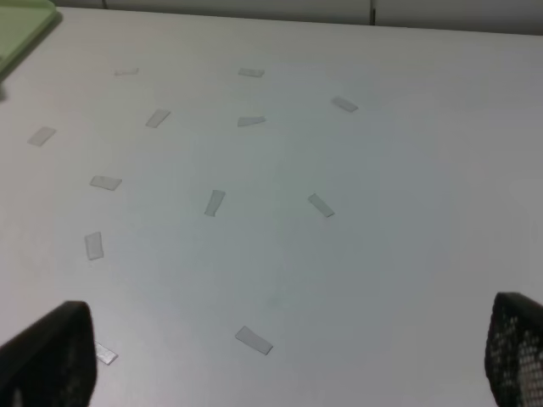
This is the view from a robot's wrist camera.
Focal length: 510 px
[INFO] the spot at pixel [473, 161] camera depth: 488 millimeters.
[INFO] estimated depth of the spot at pixel [205, 96]: 604 millimeters.
[INFO] d(the spot at pixel [473, 161], the spot at pixel [205, 96]): 305 millimeters.
[INFO] measured distance the spot at pixel [391, 142] to the spot at pixel [318, 216]: 122 millimeters.
[INFO] measured depth of the spot at pixel [508, 269]: 407 millimeters.
